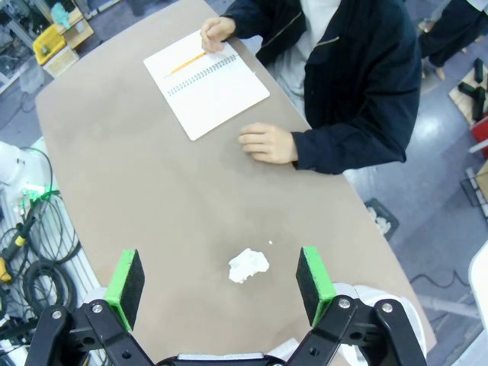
Operator: how long the tiny paper scrap near x=252, y=262 is? Round it.
Robot: 8cm
Operator: Before I do anything, I need to know how wide the tiny paper scrap near x=252, y=262 is. Round it.
Robot: 5cm
